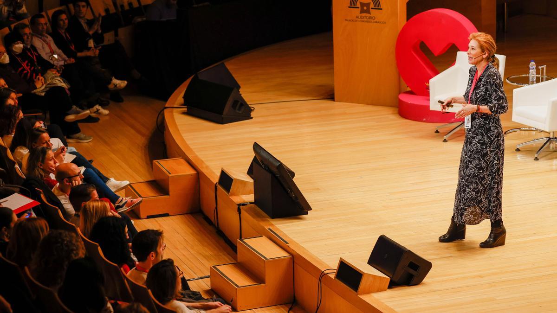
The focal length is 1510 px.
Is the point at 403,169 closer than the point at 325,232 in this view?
No

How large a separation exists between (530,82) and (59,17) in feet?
16.7

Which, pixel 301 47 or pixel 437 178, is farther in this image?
pixel 301 47

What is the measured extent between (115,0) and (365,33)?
5125 millimetres

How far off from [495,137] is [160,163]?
4258 millimetres

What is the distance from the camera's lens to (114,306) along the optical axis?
6371mm

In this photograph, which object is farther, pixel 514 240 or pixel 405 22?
pixel 405 22

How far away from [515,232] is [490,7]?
10597 millimetres

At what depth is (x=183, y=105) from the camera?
14750mm

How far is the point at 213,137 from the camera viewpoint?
1284 cm

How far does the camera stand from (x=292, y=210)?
31.1 ft

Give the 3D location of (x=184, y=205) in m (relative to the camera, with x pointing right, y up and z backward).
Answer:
(-0.72, -0.37, -11.58)

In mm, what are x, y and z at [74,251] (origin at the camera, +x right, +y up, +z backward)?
(-891, -415, -6605)

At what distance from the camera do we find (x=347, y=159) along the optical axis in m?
11.5

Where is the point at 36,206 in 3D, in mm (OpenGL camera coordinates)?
(-1343, -276, -8383)

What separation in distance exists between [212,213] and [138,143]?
3.56 m

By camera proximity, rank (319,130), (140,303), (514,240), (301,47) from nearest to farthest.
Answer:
(140,303)
(514,240)
(319,130)
(301,47)

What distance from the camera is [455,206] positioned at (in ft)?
27.8

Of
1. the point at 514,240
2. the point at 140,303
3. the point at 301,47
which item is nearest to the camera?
the point at 140,303

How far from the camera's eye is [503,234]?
8391mm

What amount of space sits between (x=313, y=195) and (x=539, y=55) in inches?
294

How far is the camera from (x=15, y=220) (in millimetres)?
7457

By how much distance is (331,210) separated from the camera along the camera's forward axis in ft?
31.7
